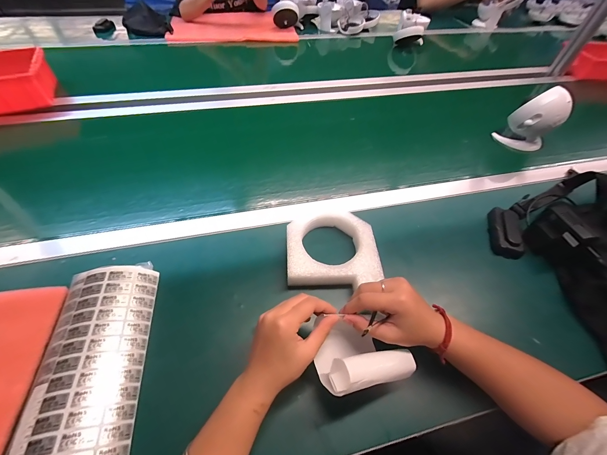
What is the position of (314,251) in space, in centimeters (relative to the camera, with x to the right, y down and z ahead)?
(2.0, 4.3, 46.6)

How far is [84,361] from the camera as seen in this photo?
31.2cm

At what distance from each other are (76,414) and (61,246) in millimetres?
287

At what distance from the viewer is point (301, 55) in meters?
1.27

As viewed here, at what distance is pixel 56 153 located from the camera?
2.741ft

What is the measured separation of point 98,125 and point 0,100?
8.19 inches

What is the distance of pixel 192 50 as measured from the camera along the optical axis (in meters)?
1.19

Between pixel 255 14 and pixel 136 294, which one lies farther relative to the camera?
pixel 255 14

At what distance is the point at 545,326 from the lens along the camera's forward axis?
1.318 ft

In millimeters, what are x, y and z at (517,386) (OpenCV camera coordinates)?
(246, 183, 299)

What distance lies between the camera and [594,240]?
0.42 meters

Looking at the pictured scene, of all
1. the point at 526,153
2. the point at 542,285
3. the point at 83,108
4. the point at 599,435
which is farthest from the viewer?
the point at 83,108

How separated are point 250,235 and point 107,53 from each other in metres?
1.15

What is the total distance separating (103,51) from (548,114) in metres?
1.50

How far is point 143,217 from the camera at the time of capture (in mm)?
488

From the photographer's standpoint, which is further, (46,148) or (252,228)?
(46,148)

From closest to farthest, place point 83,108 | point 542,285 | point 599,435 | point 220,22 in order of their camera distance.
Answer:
point 599,435 < point 542,285 < point 83,108 < point 220,22

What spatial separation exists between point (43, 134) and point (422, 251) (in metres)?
1.09

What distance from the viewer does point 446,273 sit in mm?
471

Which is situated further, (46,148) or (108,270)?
(46,148)

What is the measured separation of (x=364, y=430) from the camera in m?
0.31

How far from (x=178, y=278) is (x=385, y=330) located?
0.32 metres

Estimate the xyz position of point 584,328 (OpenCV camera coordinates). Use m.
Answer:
(0.421, 0.151, 0.391)
